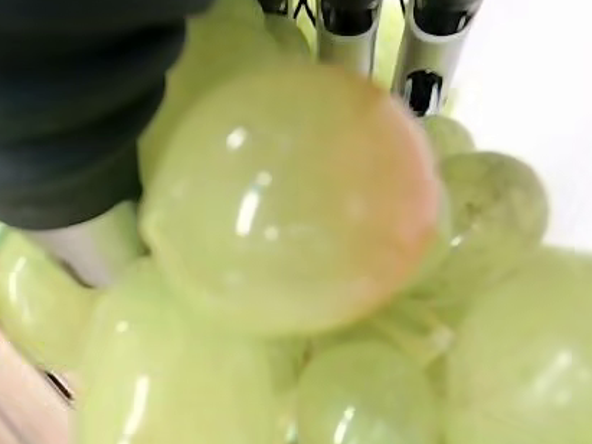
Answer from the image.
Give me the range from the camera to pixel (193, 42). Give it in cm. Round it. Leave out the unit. 7
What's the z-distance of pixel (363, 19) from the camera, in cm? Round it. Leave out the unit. 13
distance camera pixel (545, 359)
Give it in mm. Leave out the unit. 65
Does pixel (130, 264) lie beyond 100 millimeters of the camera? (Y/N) N
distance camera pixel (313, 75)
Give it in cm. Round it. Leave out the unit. 7
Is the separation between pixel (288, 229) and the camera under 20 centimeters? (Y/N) Y
